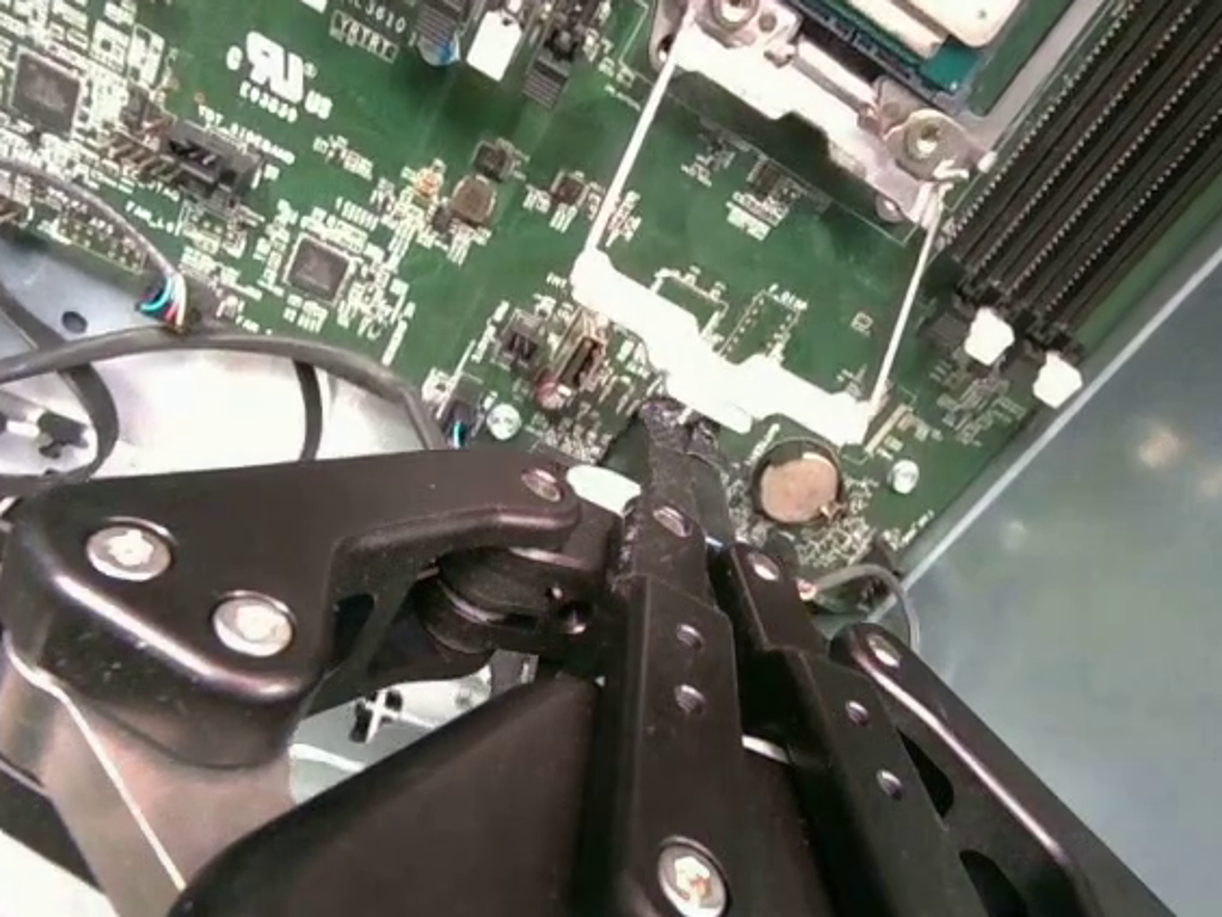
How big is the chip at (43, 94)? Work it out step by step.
True span ≈ 1.2 cm
Endpoints: (34, 124), (54, 65)
Apparent span = √((54 − 34)² + (124 − 65)²) = 62 px
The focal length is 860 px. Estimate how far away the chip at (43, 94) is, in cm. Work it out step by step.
Distance = focal length × true span ÷ apparent span = 860 × 1.2 ÷ 62 = 16.6 cm
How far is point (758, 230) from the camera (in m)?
0.183
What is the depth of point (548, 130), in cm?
17.1
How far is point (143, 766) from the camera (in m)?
0.064
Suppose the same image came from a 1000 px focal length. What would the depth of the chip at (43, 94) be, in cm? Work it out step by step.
Distance = focal length × true span ÷ apparent span = 1000 × 1.2 ÷ 62 = 19.4 cm
